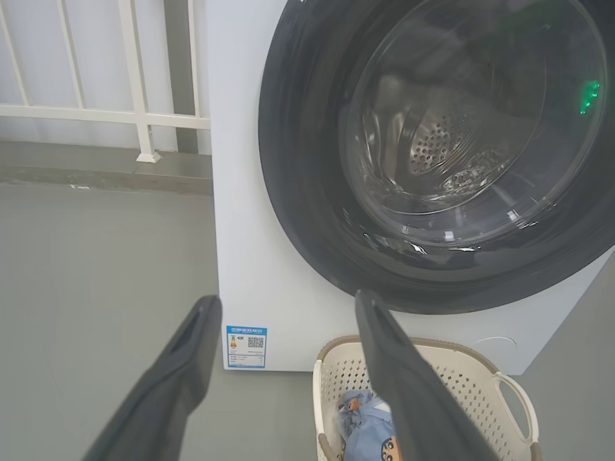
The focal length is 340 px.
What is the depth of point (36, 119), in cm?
97.9
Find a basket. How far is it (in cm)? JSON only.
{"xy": [471, 377], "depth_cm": 51.9}
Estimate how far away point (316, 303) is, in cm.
49.5
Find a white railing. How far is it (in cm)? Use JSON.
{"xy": [140, 118], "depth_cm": 92.3}
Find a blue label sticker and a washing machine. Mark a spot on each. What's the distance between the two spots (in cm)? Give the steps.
Blue label sticker: pixel (247, 339), depth: about 52.2 cm
Washing machine: pixel (453, 136), depth: about 42.1 cm
Difference in the image plane: about 38.6 cm
Depth difference = 52.2 - 42.1 = 10.1 cm
Straight-line distance = sqrt(difference in the image plane^2 + depth difference^2) = sqrt(38.6^2 + 10.1^2) = 39.9 cm
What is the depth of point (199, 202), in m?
1.001
